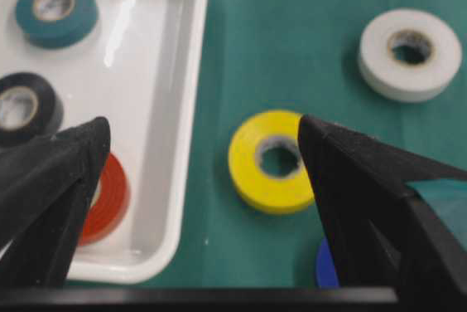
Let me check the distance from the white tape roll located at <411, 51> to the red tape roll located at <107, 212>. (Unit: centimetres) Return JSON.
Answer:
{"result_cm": 27.4}
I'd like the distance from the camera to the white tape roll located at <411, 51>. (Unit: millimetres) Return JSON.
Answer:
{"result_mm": 431}
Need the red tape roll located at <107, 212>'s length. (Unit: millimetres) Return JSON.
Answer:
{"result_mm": 55}
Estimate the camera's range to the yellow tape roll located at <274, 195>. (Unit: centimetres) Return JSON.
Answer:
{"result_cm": 37.0}
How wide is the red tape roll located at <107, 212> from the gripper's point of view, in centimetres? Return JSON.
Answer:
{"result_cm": 2.1}
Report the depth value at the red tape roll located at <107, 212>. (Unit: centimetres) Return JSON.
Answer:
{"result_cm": 37.1}
